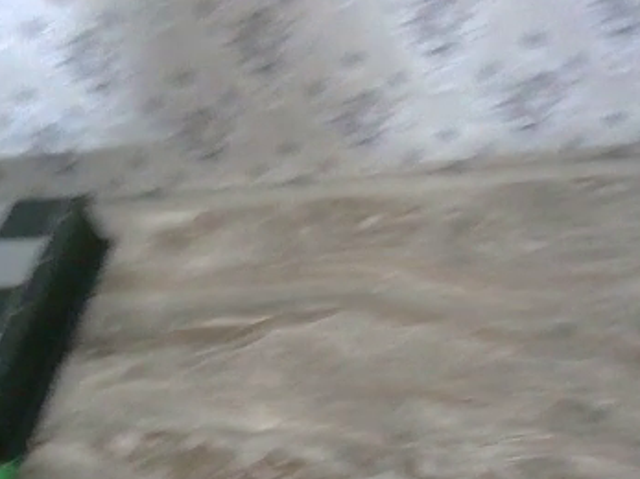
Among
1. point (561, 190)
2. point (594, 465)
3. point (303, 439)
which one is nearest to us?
point (594, 465)

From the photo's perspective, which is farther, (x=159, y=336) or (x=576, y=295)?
(x=159, y=336)

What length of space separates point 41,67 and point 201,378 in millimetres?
242

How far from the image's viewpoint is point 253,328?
1.434 feet

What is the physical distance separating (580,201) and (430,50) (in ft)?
0.448

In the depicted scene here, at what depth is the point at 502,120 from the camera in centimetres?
49.4

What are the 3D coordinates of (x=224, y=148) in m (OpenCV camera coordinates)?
(-0.068, -0.064, 0.532)

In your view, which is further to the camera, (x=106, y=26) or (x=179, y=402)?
(x=106, y=26)

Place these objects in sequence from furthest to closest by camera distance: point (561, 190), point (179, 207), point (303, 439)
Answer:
point (179, 207)
point (561, 190)
point (303, 439)

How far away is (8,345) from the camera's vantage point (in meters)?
0.409

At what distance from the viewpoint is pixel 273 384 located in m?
0.405

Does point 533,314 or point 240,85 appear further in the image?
point 240,85

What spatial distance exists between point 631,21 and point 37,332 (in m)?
0.402

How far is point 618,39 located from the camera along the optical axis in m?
0.449

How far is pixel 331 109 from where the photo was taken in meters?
0.502

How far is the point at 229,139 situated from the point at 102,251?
4.65 inches

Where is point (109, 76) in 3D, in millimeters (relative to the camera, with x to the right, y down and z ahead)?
(-139, -107, 503)

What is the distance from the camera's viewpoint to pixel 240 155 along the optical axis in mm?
534

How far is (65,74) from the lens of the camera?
505 millimetres

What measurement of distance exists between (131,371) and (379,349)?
0.148m

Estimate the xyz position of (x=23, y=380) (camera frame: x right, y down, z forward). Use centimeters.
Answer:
(-16.6, 8.0, 40.8)

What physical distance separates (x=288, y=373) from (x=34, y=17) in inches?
10.92

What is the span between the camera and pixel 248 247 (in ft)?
1.607
